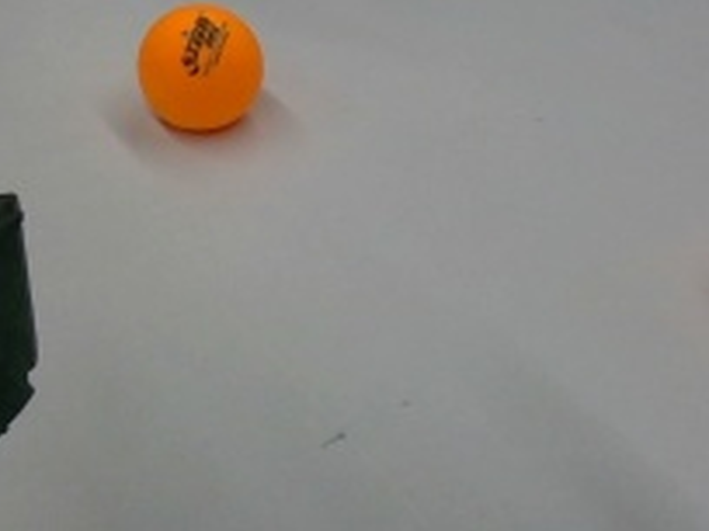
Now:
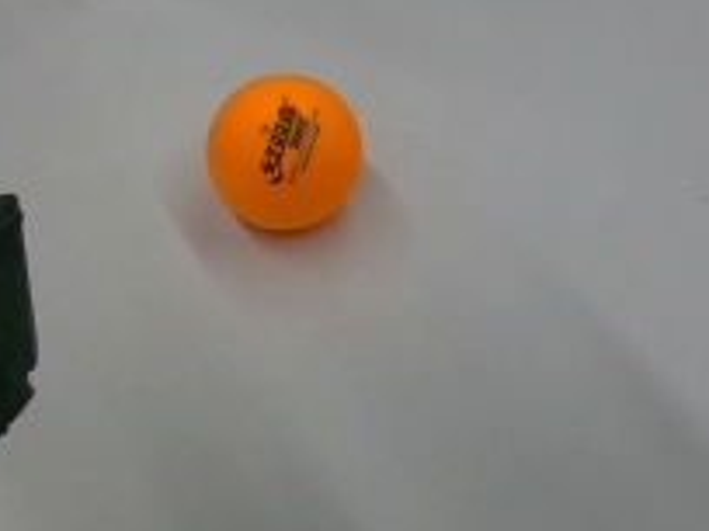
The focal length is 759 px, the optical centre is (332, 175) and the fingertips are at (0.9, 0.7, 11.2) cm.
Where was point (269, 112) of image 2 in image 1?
[188, 22]
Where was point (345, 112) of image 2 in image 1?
[249, 34]
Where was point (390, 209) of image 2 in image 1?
[287, 124]
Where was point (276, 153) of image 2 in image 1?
[194, 50]
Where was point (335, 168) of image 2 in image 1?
[241, 71]
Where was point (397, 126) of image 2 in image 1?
[294, 73]
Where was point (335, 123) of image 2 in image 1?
[241, 38]
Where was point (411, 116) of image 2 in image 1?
[306, 67]
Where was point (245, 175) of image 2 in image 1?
[168, 73]
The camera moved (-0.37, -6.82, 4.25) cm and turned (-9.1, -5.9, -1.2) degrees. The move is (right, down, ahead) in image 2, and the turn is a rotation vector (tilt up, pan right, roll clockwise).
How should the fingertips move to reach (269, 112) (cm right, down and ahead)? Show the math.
Same point in image 1: (188, 22)
Lens distortion: small
With the camera's turn undone = (188, 22) rotated by (9.1, 5.9, 1.2) degrees = (268, -108)
Shift in y = -108 - 112 = -220 px
Pixels from centre = -108 - 175 = -283 px
Depth = (focal length · move down - pixels from centre · move ahead) / shift = (759 · (-6.82) - (-283) · 4.25) / (-220) = (-5176.38 - (-1202.75)) / (-220) = -3973.63 / (-220) = 18.1 cm
Right of the camera = (x - centre x) · depth / focal length = (269 - 332) · 18.1 / 759 = -1.5 cm
Down from the camera = (y - centre y) · depth / focal length = (112 - 175) · 18.1 / 759 = -1.5 cm
From the fingertips = (right, down, depth) - fingertips = (-1.5, -1.5, 18.1) - (0.9, 0.7, 11.2) = (-2.4, -2.2, 6.9) cm
Would the fingertips close on that exact spot? no
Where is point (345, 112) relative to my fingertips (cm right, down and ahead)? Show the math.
Same point in image 1: (249, 34)
Lens distortion: small
With the camera's turn undone = (249, 34) rotated by (9.1, 5.9, 1.2) degrees = (330, -95)
Shift in y = -95 - 112 = -207 px
Pixels from centre = -95 - 175 = -270 px
Depth = (focal length · move down - pixels from centre · move ahead) / shift = (759 · (-6.82) - (-270) · 4.25) / (-207) = (-5176.38 - (-1147.5)) / (-207) = -4028.88 / (-207) = 19.5 cm
Right of the camera = (x - centre x) · depth / focal length = (345 - 332) · 19.5 / 759 = 0.3 cm
Down from the camera = (y - centre y) · depth / focal length = (112 - 175) · 19.5 / 759 = -1.6 cm
From the fingertips = (right, down, depth) - fingertips = (0.3, -1.6, 19.5) - (0.9, 0.7, 11.2) = (-0.6, -2.3, 8.3) cm
Would the fingertips close on that exact spot? no
